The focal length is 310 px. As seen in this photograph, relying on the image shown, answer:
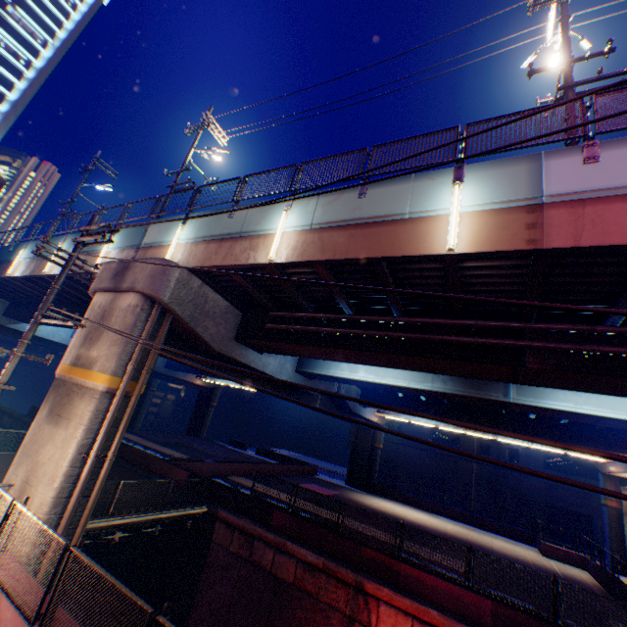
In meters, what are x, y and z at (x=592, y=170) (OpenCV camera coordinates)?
(5.67, -2.90, 6.38)

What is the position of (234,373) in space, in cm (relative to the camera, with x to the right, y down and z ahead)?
(-396, 303, 1575)

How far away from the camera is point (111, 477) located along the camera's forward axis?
1661 centimetres

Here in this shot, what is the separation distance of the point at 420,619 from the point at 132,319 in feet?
47.2

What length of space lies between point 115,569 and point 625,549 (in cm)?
3519

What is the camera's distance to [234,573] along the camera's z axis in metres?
14.5

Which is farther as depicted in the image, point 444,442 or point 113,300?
point 444,442

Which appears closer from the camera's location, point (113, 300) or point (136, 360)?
point (136, 360)

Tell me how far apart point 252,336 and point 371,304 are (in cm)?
534

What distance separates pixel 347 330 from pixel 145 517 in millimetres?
11736

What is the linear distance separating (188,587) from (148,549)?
3.45 metres

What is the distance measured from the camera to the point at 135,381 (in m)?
10.4

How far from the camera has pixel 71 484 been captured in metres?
8.99

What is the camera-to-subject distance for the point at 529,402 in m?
12.6

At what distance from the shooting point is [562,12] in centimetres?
916

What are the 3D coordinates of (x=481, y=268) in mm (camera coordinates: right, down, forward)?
(4218, -1119, 7871)

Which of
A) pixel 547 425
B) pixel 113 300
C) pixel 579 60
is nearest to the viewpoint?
pixel 579 60

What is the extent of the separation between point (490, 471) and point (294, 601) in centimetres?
3644

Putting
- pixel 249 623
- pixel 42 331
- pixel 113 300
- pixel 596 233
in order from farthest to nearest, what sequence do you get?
pixel 42 331
pixel 249 623
pixel 113 300
pixel 596 233

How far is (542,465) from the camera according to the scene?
36.1 metres

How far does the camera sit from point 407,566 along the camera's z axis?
470 inches

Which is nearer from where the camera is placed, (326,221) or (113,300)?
(326,221)

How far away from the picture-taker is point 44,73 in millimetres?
39281
